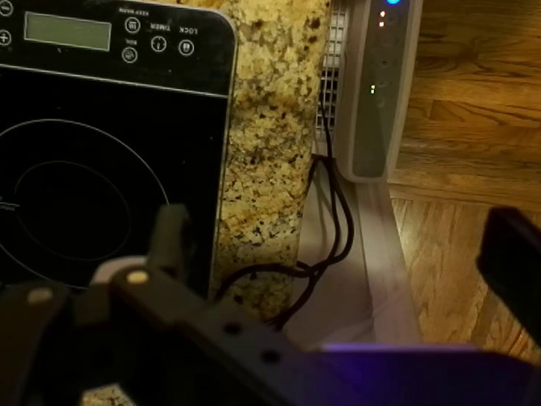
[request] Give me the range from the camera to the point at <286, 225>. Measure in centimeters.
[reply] 61.6
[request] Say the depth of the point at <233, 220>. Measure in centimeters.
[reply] 61.5
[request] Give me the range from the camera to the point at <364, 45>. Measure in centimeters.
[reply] 96.8
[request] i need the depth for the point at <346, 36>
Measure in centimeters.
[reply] 100.3
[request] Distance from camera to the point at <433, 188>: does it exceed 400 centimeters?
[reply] Nope.
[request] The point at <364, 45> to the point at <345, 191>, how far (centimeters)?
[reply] 29.4
